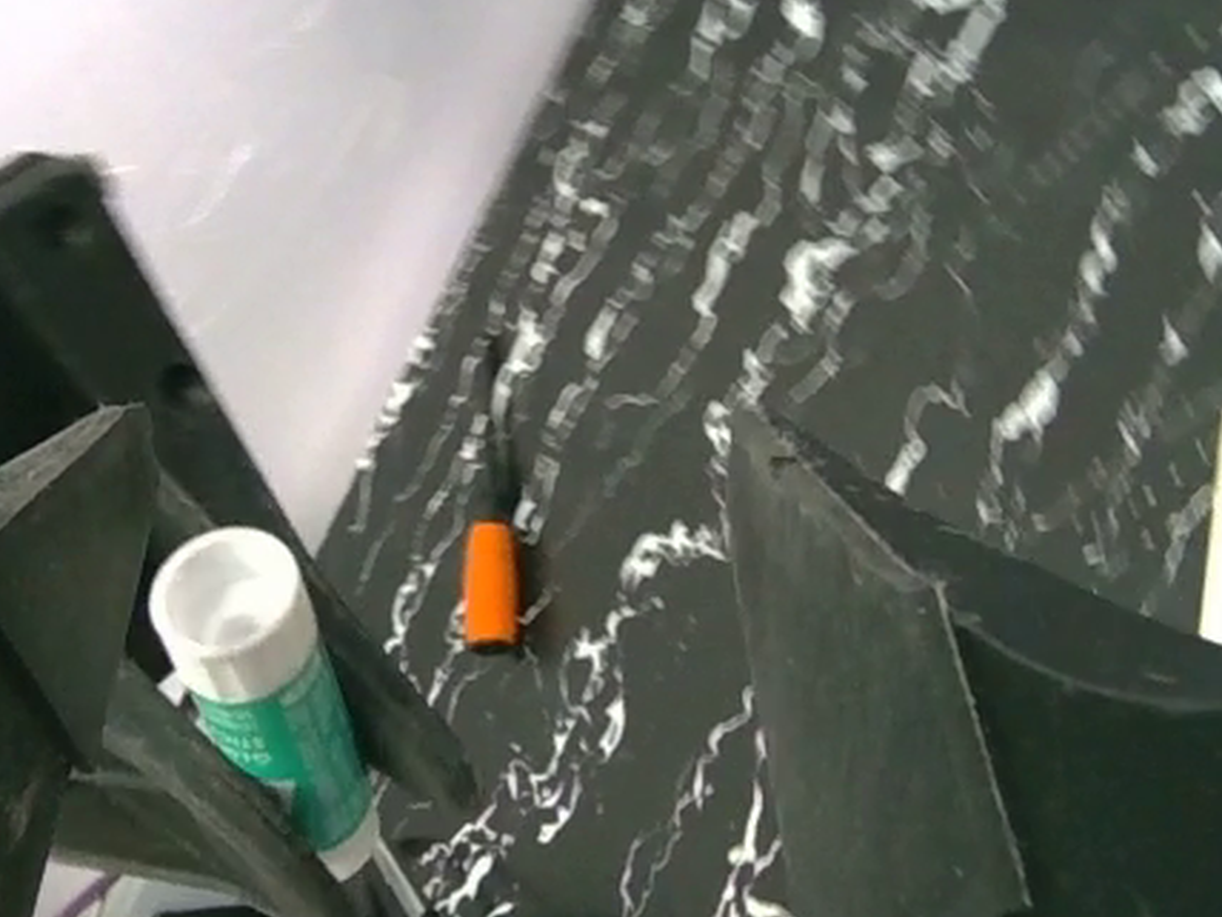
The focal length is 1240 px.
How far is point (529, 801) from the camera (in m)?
0.578
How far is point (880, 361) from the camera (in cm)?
50.9
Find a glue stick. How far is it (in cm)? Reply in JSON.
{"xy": [232, 607], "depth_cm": 16.2}
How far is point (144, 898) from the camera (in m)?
0.538
